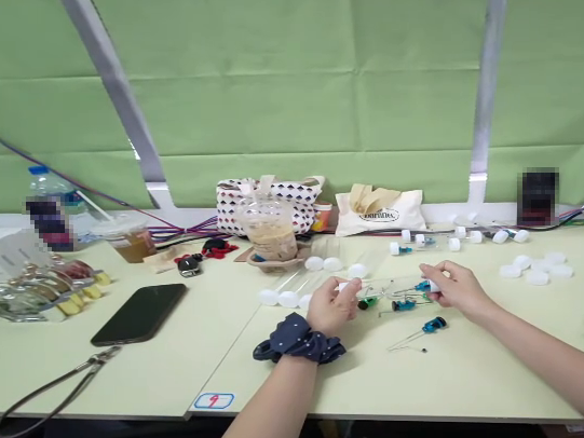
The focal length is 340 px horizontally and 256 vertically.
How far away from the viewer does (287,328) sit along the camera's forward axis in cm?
38.8

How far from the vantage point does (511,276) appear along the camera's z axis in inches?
19.62

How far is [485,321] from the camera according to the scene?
32.9 centimetres

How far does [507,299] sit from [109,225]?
0.775m

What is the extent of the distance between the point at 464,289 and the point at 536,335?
105mm

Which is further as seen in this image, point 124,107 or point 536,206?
point 124,107

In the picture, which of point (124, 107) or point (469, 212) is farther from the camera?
point (124, 107)

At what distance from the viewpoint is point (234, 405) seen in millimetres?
374

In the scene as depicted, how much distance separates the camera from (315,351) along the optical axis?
1.186 feet

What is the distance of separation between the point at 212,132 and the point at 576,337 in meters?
0.849

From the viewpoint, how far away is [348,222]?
0.782m

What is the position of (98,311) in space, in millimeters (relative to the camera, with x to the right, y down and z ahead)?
(-312, 210, 662)

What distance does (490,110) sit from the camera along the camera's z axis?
67.7 cm

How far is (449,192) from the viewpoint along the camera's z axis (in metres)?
0.729

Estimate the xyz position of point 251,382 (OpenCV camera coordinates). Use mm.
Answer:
(-49, 254, 398)

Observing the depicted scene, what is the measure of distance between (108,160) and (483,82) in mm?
819

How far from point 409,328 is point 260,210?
34.8cm

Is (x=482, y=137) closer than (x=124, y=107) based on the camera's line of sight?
Yes

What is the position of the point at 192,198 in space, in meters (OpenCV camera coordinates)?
(-0.220, -0.058, 0.928)

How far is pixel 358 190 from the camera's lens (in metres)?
0.760

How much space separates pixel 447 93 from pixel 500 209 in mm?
331
